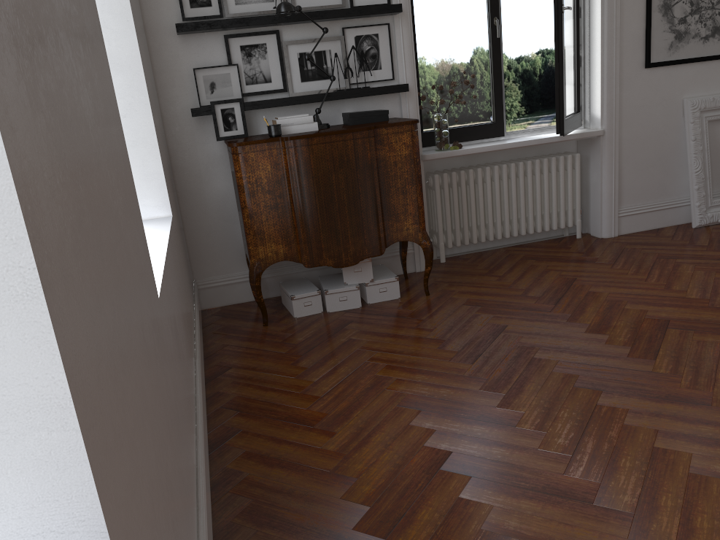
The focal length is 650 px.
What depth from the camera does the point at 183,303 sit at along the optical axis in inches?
126

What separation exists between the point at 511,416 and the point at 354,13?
2.93 m

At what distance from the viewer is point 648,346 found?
132 inches

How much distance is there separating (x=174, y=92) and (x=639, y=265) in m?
3.48

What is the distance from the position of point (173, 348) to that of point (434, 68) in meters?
3.59

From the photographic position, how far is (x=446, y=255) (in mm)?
5570

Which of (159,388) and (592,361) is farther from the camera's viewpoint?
(592,361)

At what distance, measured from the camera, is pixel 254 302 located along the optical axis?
4.83m

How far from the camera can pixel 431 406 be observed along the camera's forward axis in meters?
2.99

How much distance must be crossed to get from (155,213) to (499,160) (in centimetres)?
307

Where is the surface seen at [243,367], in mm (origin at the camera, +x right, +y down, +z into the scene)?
(-666, 556, 3676)

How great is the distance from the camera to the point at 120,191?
5.32ft

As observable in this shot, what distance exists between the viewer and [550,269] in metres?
4.81

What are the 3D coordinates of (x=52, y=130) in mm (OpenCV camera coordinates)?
(-460, -207, 974)

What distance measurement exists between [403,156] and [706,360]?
7.02 feet

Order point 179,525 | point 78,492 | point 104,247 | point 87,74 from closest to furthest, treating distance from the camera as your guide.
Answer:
point 78,492, point 104,247, point 87,74, point 179,525

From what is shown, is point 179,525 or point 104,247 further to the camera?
point 179,525

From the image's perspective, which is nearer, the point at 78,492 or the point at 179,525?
the point at 78,492

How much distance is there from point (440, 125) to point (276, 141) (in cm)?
152

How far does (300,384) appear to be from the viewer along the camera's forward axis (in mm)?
3374

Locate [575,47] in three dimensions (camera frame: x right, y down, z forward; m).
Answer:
(1.73, -1.78, 5.22)

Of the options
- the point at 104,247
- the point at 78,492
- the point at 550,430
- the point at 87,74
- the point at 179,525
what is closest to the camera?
the point at 78,492

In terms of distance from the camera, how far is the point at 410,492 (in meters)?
2.38
